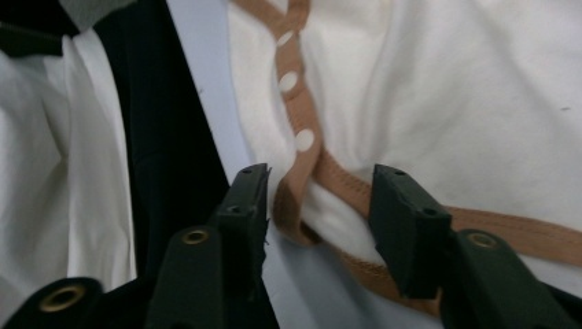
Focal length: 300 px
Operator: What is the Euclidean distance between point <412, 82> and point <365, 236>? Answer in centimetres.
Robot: 7.3 cm
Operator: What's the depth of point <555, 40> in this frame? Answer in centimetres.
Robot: 12.4 cm
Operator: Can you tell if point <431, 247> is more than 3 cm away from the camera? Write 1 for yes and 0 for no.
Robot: 1
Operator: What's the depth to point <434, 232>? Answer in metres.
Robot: 0.067 m
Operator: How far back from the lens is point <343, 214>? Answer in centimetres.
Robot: 9.6 cm
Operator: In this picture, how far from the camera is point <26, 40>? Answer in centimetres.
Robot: 28.5 cm
